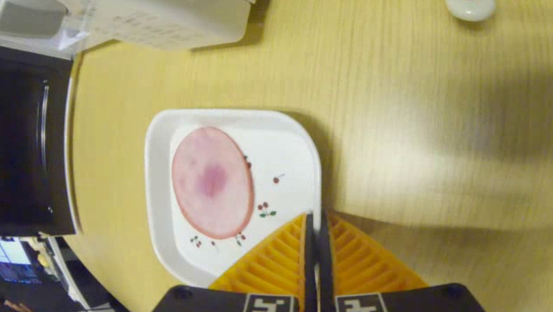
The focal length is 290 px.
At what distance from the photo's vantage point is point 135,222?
0.908ft

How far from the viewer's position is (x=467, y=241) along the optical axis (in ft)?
0.376

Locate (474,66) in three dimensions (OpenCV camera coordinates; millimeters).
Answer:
(96, -45, 106)

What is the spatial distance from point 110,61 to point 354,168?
32.7cm

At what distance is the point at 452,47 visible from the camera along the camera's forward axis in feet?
0.363

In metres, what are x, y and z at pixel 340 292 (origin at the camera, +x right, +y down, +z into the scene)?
(0.019, 0.054, 0.085)

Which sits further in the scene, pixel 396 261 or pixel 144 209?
pixel 144 209

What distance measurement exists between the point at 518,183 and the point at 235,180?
0.522 feet

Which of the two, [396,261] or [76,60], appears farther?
[76,60]

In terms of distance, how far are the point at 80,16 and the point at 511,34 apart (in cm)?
22.2

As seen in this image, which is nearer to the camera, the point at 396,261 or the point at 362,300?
the point at 362,300

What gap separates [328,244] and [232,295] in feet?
0.178

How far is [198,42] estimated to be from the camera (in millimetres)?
158

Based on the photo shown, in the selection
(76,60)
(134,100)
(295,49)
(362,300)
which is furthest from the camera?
(76,60)

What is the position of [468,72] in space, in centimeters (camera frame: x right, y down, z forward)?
(9.3, -4.2, 10.8)

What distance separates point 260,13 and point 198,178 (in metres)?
0.135

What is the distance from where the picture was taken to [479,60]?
0.342ft

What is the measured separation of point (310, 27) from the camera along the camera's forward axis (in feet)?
0.494

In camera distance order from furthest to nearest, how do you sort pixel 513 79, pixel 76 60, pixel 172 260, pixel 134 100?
pixel 76 60, pixel 134 100, pixel 172 260, pixel 513 79

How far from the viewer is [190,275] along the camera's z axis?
204 millimetres

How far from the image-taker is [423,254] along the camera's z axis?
5.02 inches

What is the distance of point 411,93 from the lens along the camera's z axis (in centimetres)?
12.5

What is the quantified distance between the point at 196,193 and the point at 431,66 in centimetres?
17.3
